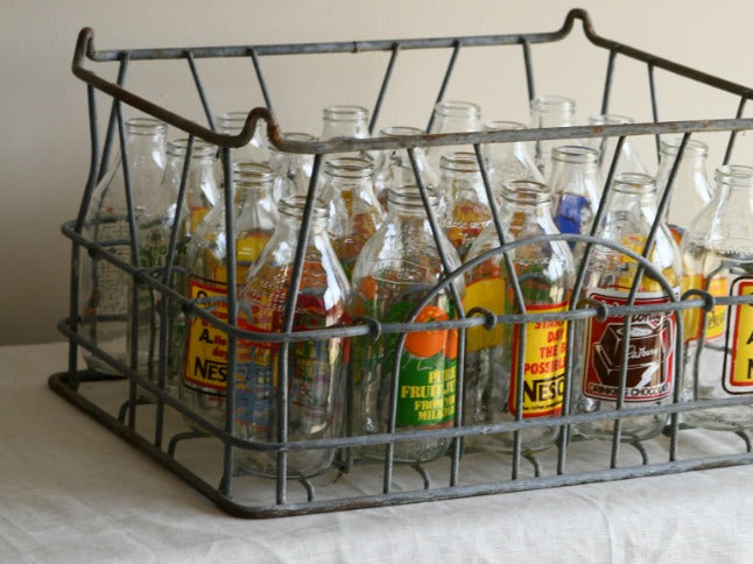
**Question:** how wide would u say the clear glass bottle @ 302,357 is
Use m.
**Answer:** About 0.067 m across.

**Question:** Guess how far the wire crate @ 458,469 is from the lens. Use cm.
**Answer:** 148.2 cm.

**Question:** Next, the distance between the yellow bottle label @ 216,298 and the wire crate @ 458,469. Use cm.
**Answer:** Best guess: 19.0 cm.

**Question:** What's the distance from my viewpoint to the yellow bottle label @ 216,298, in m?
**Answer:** The camera is 1.490 m from the yellow bottle label @ 216,298.

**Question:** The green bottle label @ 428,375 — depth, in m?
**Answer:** 1.443 m, roughly.

